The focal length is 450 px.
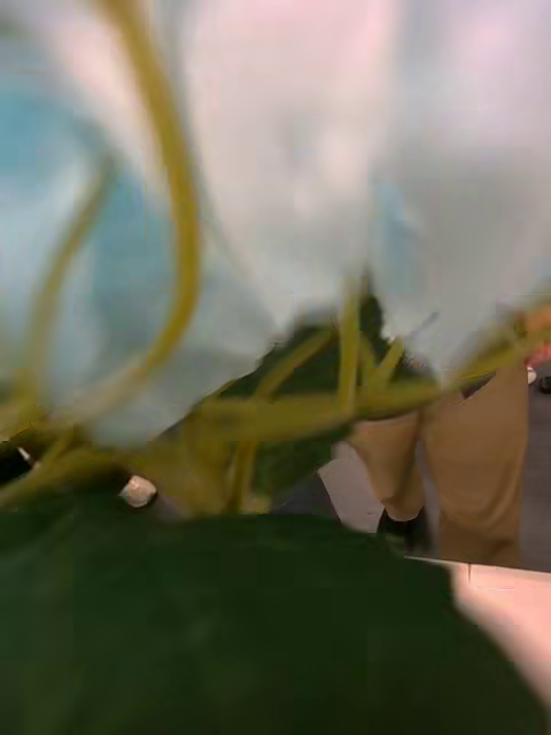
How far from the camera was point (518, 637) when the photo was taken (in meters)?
0.430

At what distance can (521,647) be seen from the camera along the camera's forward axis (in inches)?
16.68

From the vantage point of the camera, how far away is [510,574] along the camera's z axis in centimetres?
47.4

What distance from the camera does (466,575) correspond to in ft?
1.599

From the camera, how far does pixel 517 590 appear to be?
46.0cm
